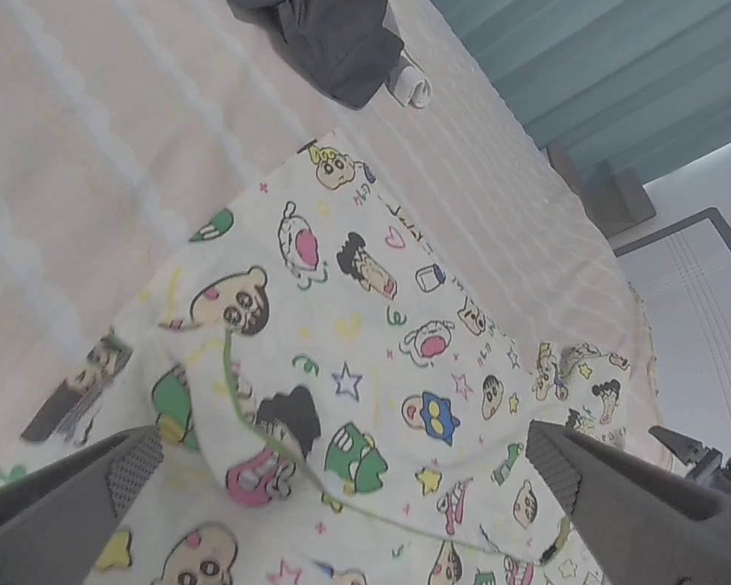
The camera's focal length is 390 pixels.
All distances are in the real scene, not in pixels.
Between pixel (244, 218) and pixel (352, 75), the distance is 9 in.
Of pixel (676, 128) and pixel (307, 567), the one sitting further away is pixel (676, 128).
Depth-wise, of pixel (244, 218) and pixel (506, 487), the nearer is pixel (244, 218).
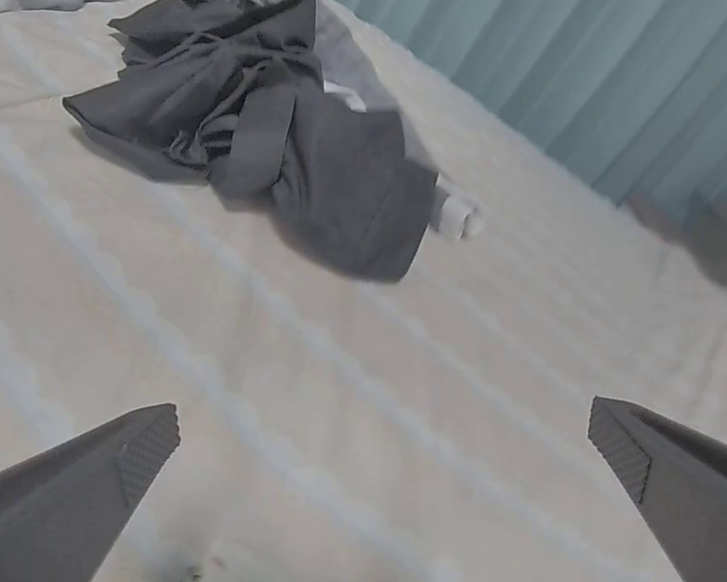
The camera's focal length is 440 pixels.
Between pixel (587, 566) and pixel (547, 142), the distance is 52 in.
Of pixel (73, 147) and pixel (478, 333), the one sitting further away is pixel (478, 333).
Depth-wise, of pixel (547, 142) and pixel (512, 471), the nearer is pixel (512, 471).
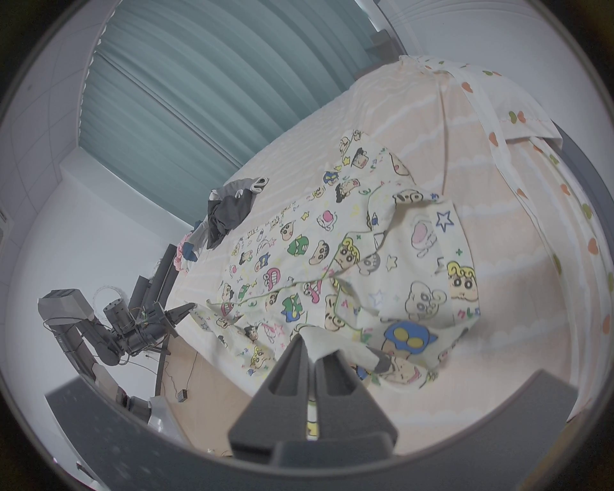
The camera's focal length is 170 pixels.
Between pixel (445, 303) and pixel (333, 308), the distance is 5 in.
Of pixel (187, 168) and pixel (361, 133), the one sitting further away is pixel (187, 168).
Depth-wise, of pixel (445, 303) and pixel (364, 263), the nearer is pixel (445, 303).
